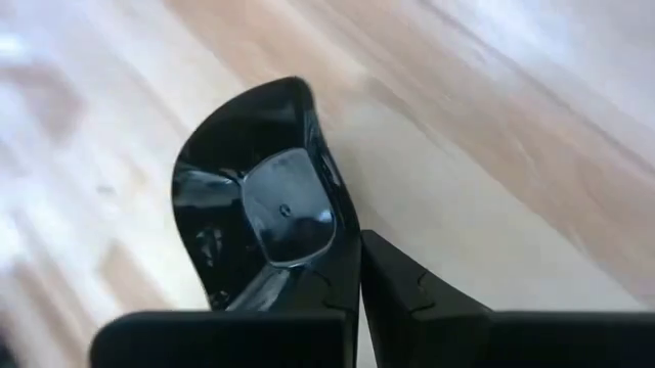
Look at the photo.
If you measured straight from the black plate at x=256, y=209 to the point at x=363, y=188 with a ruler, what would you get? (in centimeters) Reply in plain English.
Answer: The point at x=363, y=188 lies at a distance from the black plate at x=256, y=209 of about 4.7 centimeters.
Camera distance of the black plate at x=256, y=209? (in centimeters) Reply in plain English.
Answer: The black plate at x=256, y=209 sits 13.4 centimeters from the camera.
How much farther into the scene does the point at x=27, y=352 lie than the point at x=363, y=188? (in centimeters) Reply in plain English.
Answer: The offset in depth of the point at x=27, y=352 relative to the point at x=363, y=188 is 12.1 centimeters.
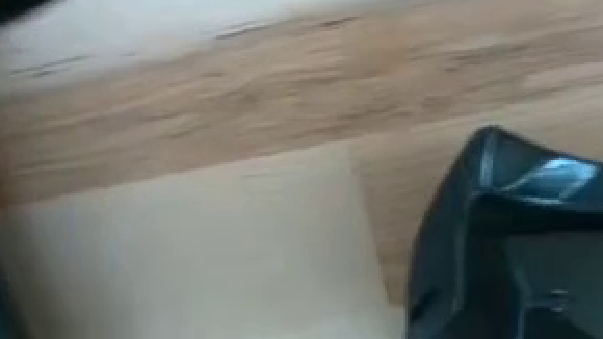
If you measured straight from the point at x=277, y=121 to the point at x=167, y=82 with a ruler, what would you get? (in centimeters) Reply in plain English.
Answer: The point at x=167, y=82 lies at a distance from the point at x=277, y=121 of about 2.4 centimeters.
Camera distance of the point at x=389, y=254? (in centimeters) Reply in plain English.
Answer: The point at x=389, y=254 sits 15.9 centimeters from the camera.
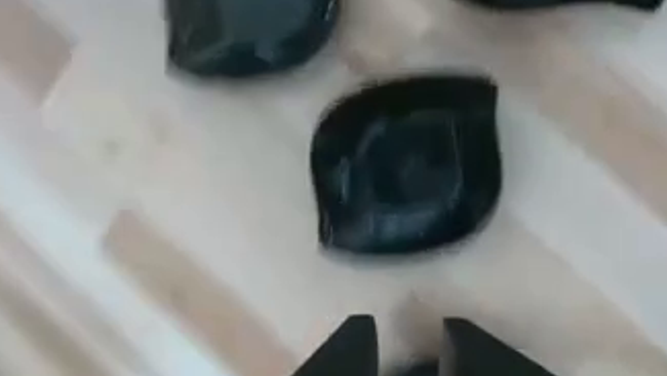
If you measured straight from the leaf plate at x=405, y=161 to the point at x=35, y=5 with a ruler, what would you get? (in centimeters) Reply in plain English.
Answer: The point at x=35, y=5 lies at a distance from the leaf plate at x=405, y=161 of about 23.8 centimeters.
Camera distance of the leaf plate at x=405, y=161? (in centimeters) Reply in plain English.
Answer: The leaf plate at x=405, y=161 sits 31.1 centimeters from the camera.
